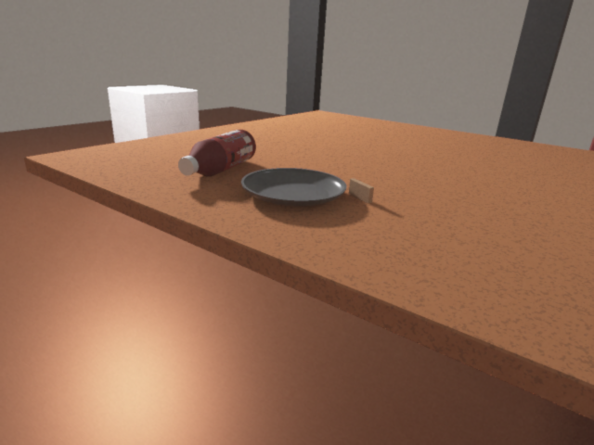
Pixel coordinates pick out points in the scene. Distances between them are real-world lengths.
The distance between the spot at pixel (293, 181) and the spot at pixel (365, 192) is 134 millimeters.
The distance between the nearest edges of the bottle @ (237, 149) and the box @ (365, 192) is 217 millimeters.
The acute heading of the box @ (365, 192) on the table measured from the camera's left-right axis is 60 degrees.
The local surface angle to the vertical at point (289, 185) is 89 degrees.
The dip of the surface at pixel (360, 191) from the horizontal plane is 90 degrees.
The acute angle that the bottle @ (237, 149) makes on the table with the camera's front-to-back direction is 21 degrees.
